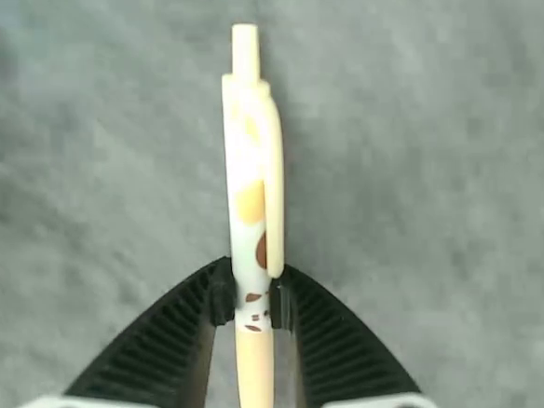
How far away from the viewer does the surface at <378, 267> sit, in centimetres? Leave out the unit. 12.3
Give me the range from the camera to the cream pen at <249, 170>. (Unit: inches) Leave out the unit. 4.0
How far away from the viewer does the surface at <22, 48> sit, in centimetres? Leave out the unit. 9.9
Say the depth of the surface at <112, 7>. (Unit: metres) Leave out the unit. 0.094
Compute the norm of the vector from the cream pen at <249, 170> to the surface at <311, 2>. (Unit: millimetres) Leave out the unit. 40
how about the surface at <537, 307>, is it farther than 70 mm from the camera Yes
